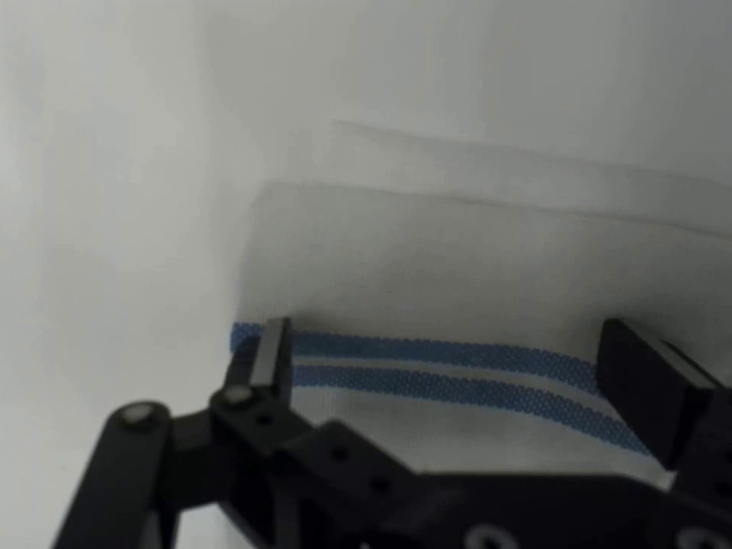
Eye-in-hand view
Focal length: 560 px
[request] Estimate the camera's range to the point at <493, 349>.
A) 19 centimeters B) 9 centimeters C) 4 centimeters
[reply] A
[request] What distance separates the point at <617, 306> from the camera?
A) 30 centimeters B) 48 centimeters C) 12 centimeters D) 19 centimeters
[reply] D
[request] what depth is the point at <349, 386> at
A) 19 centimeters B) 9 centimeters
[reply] A
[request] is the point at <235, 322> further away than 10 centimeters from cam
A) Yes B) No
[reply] A
